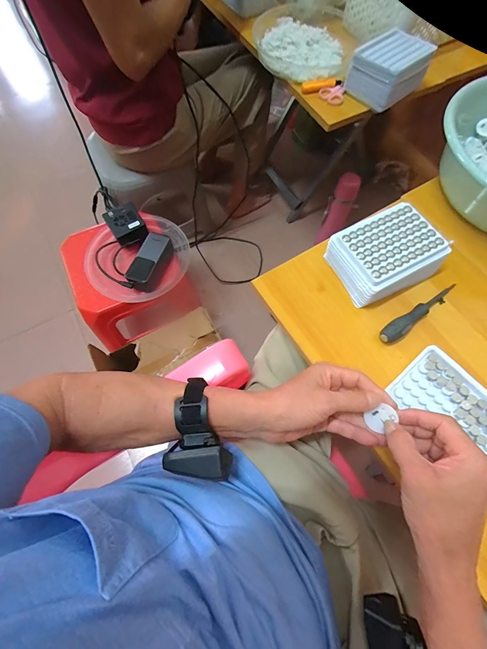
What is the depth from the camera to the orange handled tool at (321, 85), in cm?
57.6
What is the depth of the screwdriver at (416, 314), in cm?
40.1
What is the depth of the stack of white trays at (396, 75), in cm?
54.3
